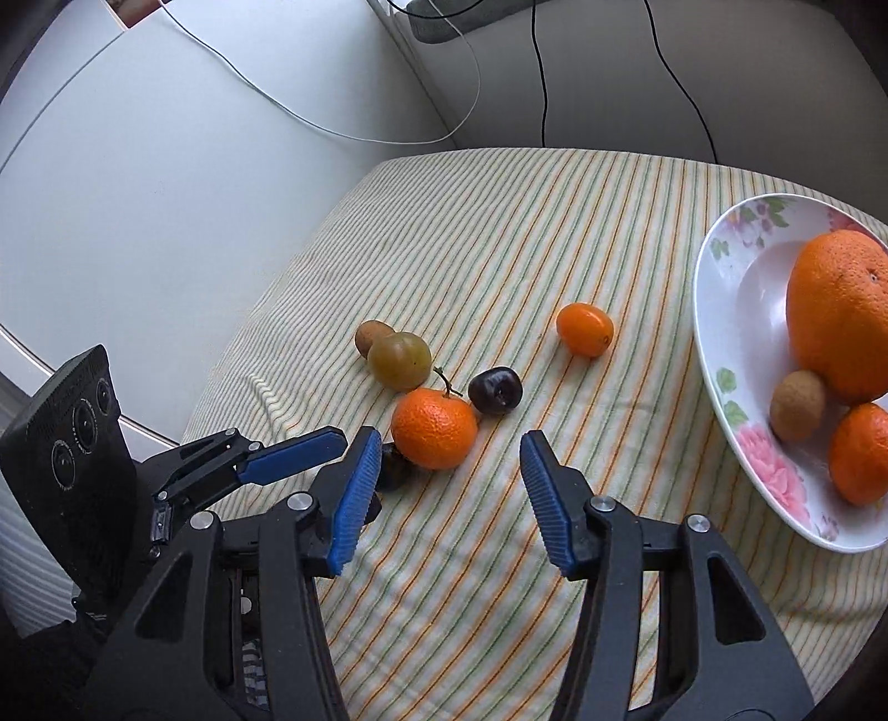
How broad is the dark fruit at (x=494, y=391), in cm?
2.3 centimeters.
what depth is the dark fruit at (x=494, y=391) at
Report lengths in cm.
14.7 centimeters.
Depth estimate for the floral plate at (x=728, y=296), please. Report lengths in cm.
11.0 centimeters.
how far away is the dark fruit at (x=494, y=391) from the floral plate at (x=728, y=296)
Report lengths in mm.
117 millimeters.
